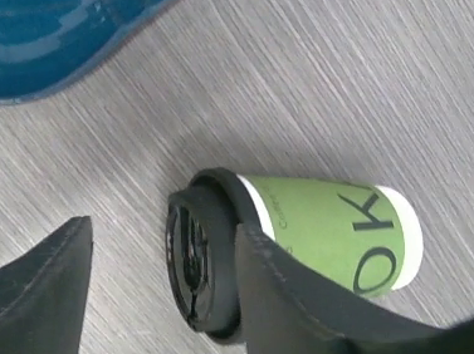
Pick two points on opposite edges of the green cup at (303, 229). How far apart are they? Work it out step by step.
True size ≈ 14.2 cm
Edges: (168, 269), (405, 199)
Size in pixels = √((405 − 168)² + (269 − 199)²) = 247 px
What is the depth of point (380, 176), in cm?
31.6
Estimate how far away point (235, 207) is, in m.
0.228
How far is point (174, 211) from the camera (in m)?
0.263
